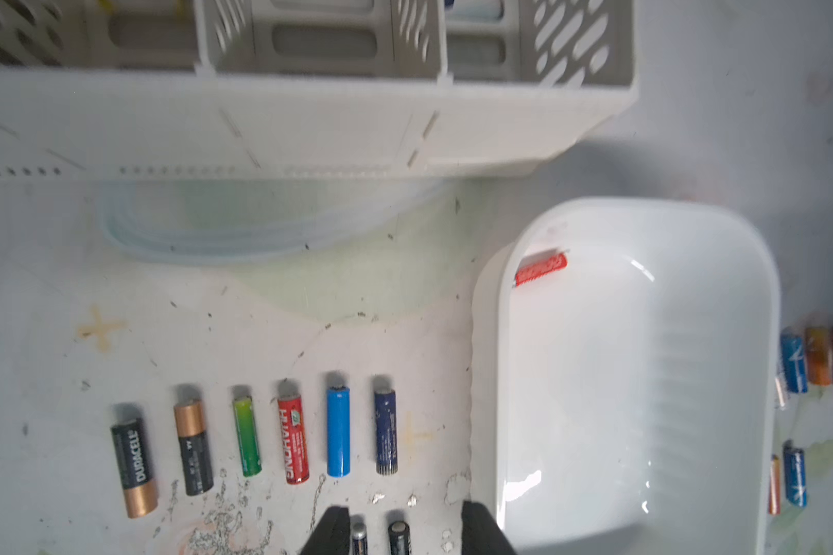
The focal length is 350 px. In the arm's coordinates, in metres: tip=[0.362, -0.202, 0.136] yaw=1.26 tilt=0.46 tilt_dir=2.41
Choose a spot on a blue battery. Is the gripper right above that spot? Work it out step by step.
Blue battery: pixel (339, 395)
Going straight down, the gripper lands at: (367, 385)
Gap right in the picture ~ -0.017 m
Gap up in the picture ~ -0.002 m
Picture right, in the arm's axes = (cos(yaw), sin(yaw)) = (cos(1.26), sin(1.26)) = (0.306, 0.952)
Picture up, in the arm's axes = (-sin(yaw), cos(yaw)) = (-0.952, 0.306)
Move = gap right * picture right + gap up * picture up = -0.017 * (0.306, 0.952) + (-0.002) * (-0.952, 0.306) = (-0.003, -0.017) m
Target = tip + move = (0.362, -0.202) + (-0.003, -0.017) = (0.359, -0.219) m
Length of the move = sqrt((-0.003)**2 + (-0.017)**2) = 0.017 m
Lined up (within 0.02 m)? 0.017 < 0.02, so yes
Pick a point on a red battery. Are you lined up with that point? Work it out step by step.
Red battery: pixel (290, 401)
Going straight down, the gripper lands at: (367, 385)
Gap right in the picture ~ -0.044 m
Gap up in the picture ~ -0.004 m
Picture right, in the arm's axes = (cos(yaw), sin(yaw)) = (cos(1.26), sin(1.26)) = (0.306, 0.952)
Picture up, in the arm's axes = (-sin(yaw), cos(yaw)) = (-0.952, 0.306)
Move = gap right * picture right + gap up * picture up = -0.044 * (0.306, 0.952) + (-0.004) * (-0.952, 0.306) = (-0.010, -0.043) m
Target = tip + move = (0.362, -0.202) + (-0.010, -0.043) = (0.352, -0.245) m
Length of the move = sqrt((-0.010)**2 + (-0.043)**2) = 0.044 m
Lined up (within 0.02 m)? 0.044 >= 0.02, so no
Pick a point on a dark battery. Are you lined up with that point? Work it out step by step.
Dark battery: pixel (191, 429)
Going straight down, the gripper lands at: (367, 385)
Gap right in the picture ~ -0.097 m
Gap up in the picture ~ -0.015 m
Picture right, in the arm's axes = (cos(yaw), sin(yaw)) = (cos(1.26), sin(1.26)) = (0.306, 0.952)
Picture up, in the arm's axes = (-sin(yaw), cos(yaw)) = (-0.952, 0.306)
Move = gap right * picture right + gap up * picture up = -0.097 * (0.306, 0.952) + (-0.015) * (-0.952, 0.306) = (-0.015, -0.097) m
Target = tip + move = (0.362, -0.202) + (-0.015, -0.097) = (0.347, -0.299) m
Length of the move = sqrt((-0.015)**2 + (-0.097)**2) = 0.098 m
Lined up (within 0.02 m)? 0.098 >= 0.02, so no
